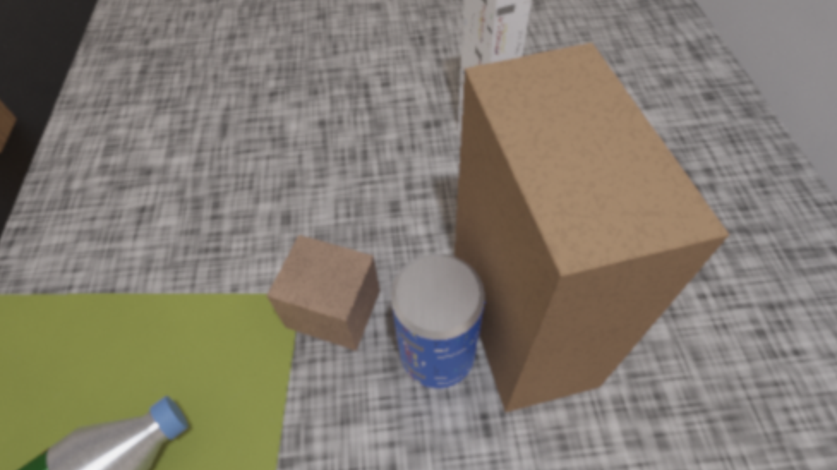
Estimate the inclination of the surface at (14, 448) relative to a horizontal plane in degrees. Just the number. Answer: 0
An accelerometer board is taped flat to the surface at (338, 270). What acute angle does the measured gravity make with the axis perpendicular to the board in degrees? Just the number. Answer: 0
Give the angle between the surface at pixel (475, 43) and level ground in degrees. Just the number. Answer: 90
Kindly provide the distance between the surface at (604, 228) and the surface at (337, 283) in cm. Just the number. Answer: 24
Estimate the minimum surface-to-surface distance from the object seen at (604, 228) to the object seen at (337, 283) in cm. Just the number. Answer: 8
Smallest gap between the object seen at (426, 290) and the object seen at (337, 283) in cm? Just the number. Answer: 4
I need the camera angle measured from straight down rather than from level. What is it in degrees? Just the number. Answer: 32
